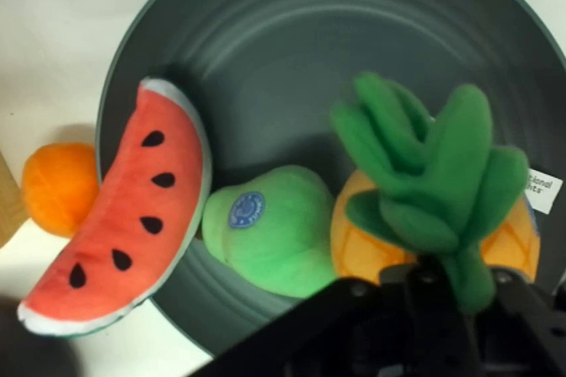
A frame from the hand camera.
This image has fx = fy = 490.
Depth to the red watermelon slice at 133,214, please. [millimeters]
Somewhere near 236 mm.

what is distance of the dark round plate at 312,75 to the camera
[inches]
10.0 in from the camera.

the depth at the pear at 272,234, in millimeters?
It's about 225 mm away.

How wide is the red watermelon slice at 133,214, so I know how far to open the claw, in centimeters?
4.9 cm

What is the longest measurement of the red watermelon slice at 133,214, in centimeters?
12.1 cm.

